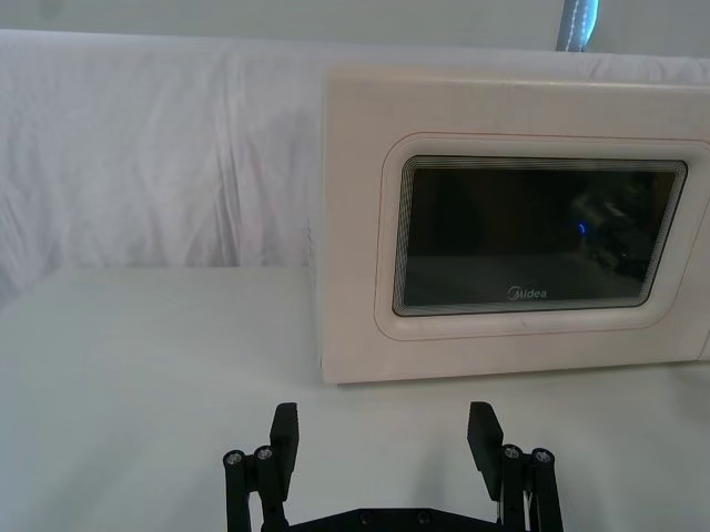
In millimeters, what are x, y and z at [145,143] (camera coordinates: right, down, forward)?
(-297, -173, 611)

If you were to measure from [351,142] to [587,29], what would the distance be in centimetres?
81.3

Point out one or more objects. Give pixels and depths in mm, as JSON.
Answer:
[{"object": "door", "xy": [531, 234], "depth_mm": 347}]

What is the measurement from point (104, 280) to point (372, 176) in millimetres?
433

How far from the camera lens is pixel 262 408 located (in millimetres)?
360

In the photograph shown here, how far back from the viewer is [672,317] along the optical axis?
15.37 inches

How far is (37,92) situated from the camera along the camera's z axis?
0.58 metres

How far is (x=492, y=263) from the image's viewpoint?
352mm

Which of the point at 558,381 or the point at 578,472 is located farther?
the point at 558,381

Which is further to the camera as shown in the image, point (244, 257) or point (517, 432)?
point (244, 257)

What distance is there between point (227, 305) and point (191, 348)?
92mm

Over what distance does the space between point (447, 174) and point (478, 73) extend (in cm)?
6.9

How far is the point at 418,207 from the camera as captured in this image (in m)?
0.32

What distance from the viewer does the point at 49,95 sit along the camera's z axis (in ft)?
1.90

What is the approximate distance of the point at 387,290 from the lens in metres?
0.34

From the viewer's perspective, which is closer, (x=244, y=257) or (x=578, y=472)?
(x=578, y=472)

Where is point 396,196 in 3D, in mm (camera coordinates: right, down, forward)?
(27, -50, 312)

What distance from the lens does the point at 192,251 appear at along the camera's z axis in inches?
26.46
